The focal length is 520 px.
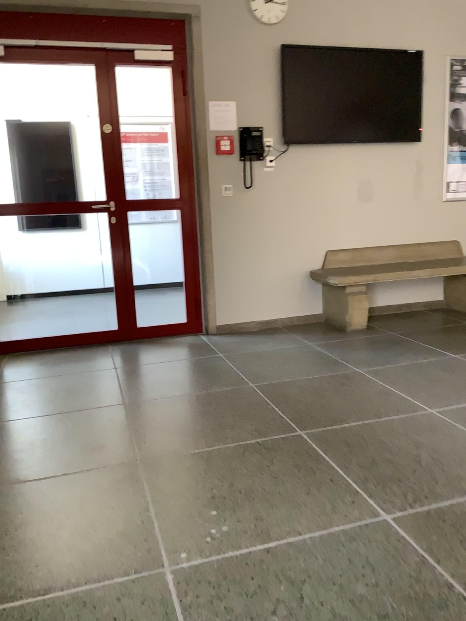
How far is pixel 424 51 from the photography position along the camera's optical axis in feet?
14.1

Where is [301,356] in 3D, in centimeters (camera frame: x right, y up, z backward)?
(46, -35, -346)

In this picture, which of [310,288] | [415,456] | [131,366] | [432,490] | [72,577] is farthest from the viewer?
[310,288]

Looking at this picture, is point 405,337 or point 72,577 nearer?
point 72,577

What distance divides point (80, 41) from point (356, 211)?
2531mm

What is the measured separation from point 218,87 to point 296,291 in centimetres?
175

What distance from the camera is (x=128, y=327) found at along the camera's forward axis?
4062mm

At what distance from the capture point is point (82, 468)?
6.78 feet

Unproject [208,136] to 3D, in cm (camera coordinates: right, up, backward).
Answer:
(-18, 130, -400)

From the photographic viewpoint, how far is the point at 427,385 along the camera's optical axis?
2832mm

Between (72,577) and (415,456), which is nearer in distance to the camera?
(72,577)

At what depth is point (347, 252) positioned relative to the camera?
14.7ft

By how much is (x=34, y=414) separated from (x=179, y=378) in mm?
854

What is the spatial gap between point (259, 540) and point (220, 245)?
287 centimetres

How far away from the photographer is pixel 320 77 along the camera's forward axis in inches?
162

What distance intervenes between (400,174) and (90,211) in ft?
8.71

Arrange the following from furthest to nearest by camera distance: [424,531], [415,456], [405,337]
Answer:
[405,337] → [415,456] → [424,531]

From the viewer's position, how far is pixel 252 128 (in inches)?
161

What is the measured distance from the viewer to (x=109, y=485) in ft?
6.33

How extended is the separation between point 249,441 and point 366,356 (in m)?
1.45

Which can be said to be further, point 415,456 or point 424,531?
point 415,456

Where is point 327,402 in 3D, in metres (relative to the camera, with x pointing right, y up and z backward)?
(0.49, -0.51, -2.65)

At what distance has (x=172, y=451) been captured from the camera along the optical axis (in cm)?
218
